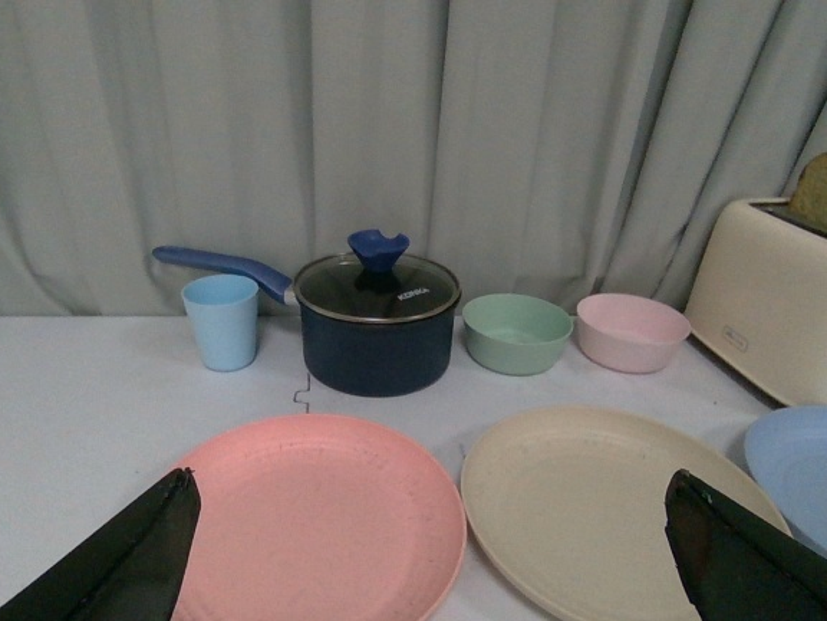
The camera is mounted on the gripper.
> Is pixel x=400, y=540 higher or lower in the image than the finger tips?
Lower
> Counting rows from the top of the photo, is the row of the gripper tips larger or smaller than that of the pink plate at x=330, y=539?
Smaller
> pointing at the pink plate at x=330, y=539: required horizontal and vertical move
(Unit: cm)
Left: 3.5 cm, down: 25.4 cm
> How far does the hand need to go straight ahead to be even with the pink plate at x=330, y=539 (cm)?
Approx. 21.4 cm
